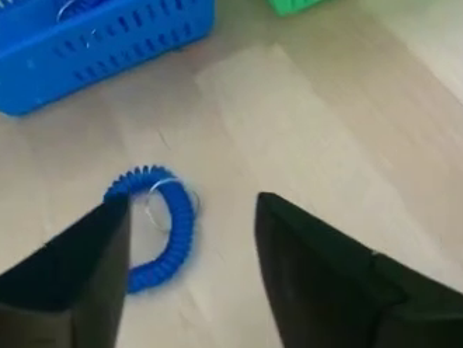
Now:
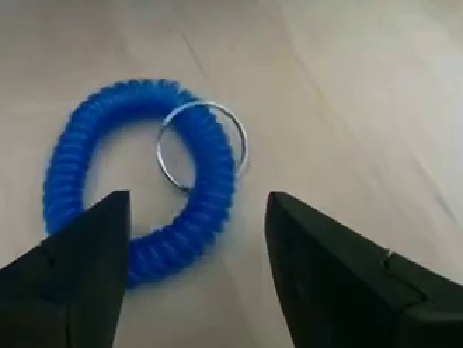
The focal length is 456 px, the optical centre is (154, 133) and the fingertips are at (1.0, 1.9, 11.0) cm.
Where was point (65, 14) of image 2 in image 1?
[88, 124]
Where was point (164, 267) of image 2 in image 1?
[153, 282]
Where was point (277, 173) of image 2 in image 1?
[219, 217]
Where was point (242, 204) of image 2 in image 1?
[199, 239]
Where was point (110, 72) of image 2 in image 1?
[117, 162]
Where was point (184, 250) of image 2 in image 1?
[166, 270]
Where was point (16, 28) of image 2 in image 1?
[60, 138]
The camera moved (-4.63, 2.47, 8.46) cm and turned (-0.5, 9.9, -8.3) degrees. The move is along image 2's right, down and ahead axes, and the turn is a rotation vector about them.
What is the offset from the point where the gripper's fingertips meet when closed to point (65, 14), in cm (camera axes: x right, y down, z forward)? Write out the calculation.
In image 1: (88, 124)
Lens distortion: small
Without the rotation = (88, 124) rotated by (0.5, -9.9, 8.3) degrees = (7, 104)
Disparity in y = 104 - 14 = 90 px
Pixels from centre = 104 - 133 = -29 px
Depth = (focal length · move down - pixels from centre · move ahead) / disparity = (456 · 2.47 - (-29) · 8.46) / 90 = (1126.32 - (-245.34)) / 90 = 1371.66 / 90 = 15.2 cm
Right of the camera = (x - centre x) · depth / focal length = (65 - 154) · 15.2 / 456 = -3.0 cm
Down from the camera = (y - centre y) · depth / focal length = (14 - 133) · 15.2 / 456 = -4.0 cm
From the fingertips = (right, down, depth) - fingertips = (-3.0, -4.0, 15.2) - (1.0, 1.9, 11.0) = (-4.0, -5.9, 4.2) cm
Would the fingertips close on that exact spot? no
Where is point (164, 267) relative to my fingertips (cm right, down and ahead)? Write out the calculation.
In image 1: (153, 282)
Lens distortion: small
Without the rotation = (153, 282) rotated by (0.5, -9.9, 8.3) degrees = (52, 273)
Disparity in x = 52 - 164 = -112 px
Pixels from centre = 52 - 154 = -102 px
Depth = (focal length · move right - pixels from centre · move ahead) / disparity = (456 · (-4.63) - (-102) · 8.46) / (-112) = (-2111.28 - (-862.92)) / (-112) = -1248.36 / (-112) = 11.1 cm
Right of the camera = (x - centre x) · depth / focal length = (164 - 154) · 11.1 / 456 = 0.2 cm
Down from the camera = (y - centre y) · depth / focal length = (267 - 133) · 11.1 / 456 = 3.3 cm
From the fingertips = (right, down, depth) - fingertips = (0.2, 3.3, 11.1) - (1.0, 1.9, 11.0) = (-0.8, 1.4, 0.1) cm
Would the fingertips close on that exact spot? maybe
